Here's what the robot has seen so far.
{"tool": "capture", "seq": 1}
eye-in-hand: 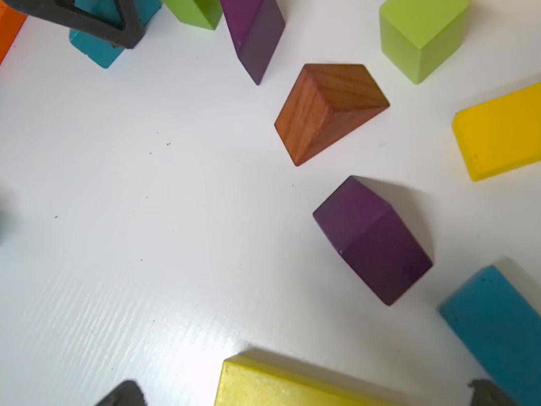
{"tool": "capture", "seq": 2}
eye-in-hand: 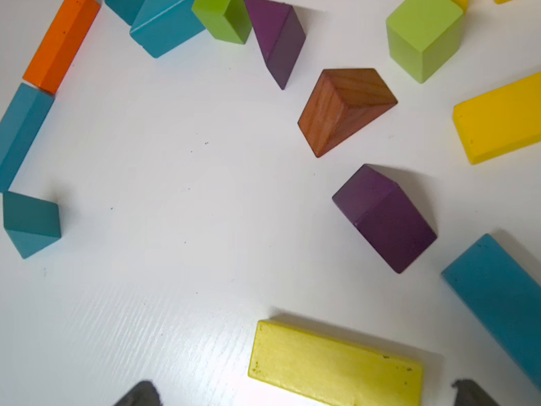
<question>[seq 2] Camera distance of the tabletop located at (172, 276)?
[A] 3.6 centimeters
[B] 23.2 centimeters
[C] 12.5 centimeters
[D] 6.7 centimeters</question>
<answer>[B]</answer>
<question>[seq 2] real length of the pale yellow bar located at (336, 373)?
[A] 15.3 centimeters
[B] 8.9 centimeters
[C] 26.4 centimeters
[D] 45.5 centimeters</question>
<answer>[B]</answer>
